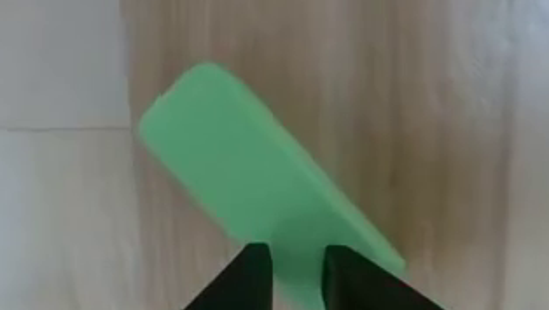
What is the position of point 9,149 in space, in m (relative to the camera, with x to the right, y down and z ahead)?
(-0.060, -0.001, 0.125)

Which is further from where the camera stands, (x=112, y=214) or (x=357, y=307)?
(x=112, y=214)

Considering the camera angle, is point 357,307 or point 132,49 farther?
point 132,49

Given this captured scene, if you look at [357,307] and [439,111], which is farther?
[439,111]

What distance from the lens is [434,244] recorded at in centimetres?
11.7

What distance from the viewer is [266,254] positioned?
99 mm

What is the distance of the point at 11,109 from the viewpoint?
123mm

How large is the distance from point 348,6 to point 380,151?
0.03 metres

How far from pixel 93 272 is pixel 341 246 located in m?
0.06

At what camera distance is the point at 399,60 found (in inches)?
4.37

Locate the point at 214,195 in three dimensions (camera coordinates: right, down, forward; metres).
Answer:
(-0.012, 0.008, 0.112)

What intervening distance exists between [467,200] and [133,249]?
7.2 centimetres

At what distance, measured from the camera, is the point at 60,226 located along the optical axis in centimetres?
12.8

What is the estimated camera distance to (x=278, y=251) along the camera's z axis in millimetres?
112

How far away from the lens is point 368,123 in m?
0.11

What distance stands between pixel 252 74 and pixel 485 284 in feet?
0.21

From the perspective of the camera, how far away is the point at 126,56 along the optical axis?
11.7 cm

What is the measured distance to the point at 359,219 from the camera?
4.35 inches

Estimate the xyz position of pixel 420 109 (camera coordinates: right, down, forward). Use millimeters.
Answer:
(28, -9, 112)

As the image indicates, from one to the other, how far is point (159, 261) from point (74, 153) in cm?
3.1
